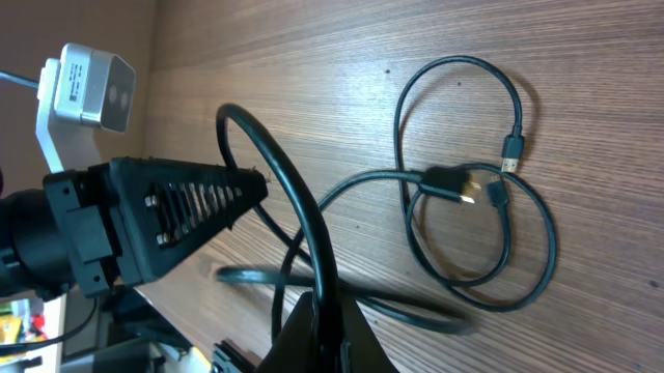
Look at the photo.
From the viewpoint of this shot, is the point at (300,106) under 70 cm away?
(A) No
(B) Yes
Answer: B
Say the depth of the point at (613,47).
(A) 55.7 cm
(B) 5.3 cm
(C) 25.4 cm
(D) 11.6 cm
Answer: C
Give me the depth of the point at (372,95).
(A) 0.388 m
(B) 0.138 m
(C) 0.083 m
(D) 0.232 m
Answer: A
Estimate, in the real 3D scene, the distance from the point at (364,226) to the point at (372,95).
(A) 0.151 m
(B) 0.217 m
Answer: A
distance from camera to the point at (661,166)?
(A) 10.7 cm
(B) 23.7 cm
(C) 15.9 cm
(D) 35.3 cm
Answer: B
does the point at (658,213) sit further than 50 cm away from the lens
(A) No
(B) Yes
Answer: A
